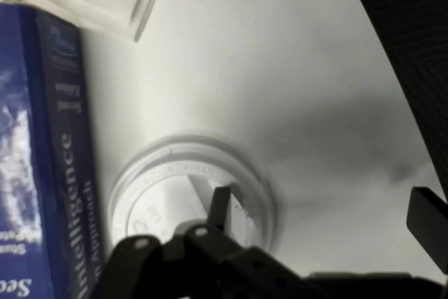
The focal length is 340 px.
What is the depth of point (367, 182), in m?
0.191
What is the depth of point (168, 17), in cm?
17.0
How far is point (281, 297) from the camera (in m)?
0.079
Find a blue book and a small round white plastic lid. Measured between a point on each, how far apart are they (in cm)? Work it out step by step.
Blue book: pixel (31, 253), depth ≈ 13.8 cm
Small round white plastic lid: pixel (168, 182), depth ≈ 16.5 cm
Gap in the image plane ≈ 5.6 cm
Depth gap = 16.5 - 13.8 = 2.7 cm
Total distance = √(gap in the image plane² + depth gap²) = √(5.6² + 2.7²) = 6.2 cm
